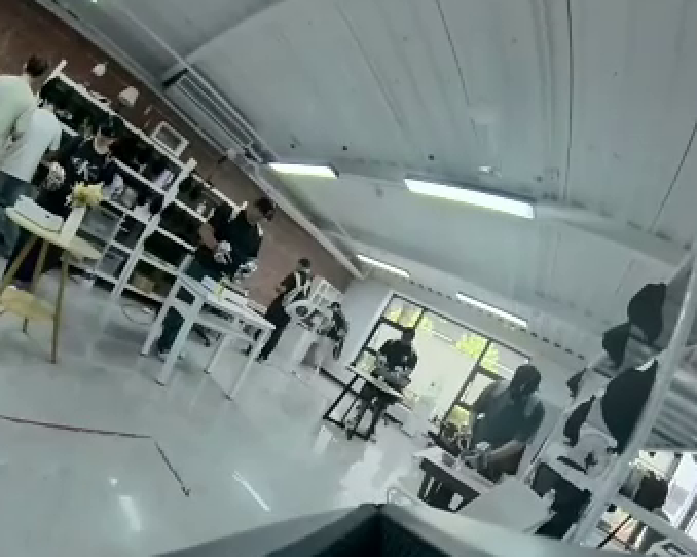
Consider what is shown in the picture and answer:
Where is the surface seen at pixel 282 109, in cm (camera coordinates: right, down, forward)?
(-75.8, -196.8, 352.4)

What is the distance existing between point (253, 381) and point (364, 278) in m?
2.612

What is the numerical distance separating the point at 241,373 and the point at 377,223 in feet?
10.439

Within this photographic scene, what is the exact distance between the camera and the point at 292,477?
1788mm

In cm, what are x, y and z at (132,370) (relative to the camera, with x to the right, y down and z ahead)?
(-162.1, 61.2, 199.9)

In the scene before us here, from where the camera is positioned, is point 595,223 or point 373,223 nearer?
point 595,223

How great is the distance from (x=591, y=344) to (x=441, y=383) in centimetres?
219.8

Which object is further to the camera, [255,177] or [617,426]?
[255,177]

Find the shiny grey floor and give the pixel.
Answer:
(21, 459)

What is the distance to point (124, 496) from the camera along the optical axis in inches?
36.49

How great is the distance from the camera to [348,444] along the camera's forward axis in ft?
9.650

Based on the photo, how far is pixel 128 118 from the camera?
10.848ft

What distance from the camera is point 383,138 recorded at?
10.097ft

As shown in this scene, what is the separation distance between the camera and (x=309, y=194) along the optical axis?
5.350 metres

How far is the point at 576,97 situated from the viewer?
4.948 feet

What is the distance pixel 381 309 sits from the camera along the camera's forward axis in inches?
194.13

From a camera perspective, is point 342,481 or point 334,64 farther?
point 334,64

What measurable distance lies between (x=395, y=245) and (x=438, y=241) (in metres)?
0.859
